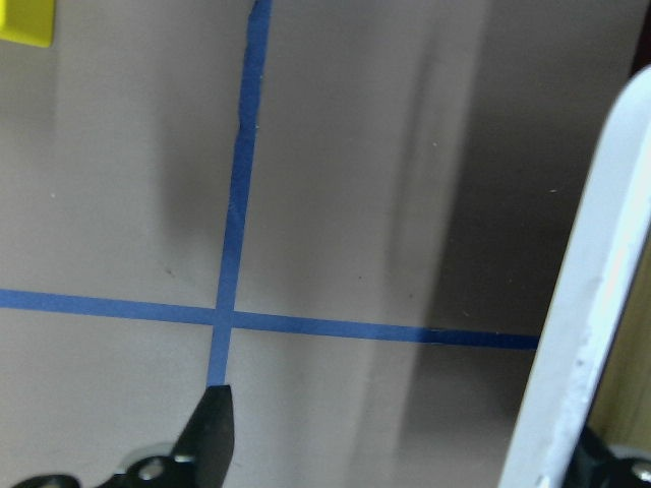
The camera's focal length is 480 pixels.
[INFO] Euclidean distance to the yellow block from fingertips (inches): 7.3
